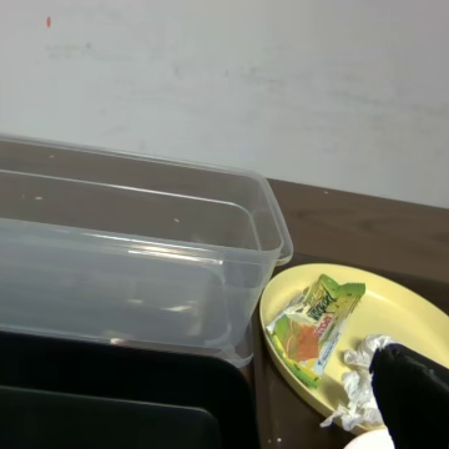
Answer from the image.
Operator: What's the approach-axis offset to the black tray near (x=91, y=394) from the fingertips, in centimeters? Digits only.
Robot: 11.7
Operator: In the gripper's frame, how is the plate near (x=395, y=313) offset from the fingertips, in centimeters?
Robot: 19.8 right / 16.4 down / 22.7 forward
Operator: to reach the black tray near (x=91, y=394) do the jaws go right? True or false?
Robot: false
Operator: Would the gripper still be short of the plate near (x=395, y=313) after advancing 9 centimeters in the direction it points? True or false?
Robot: true
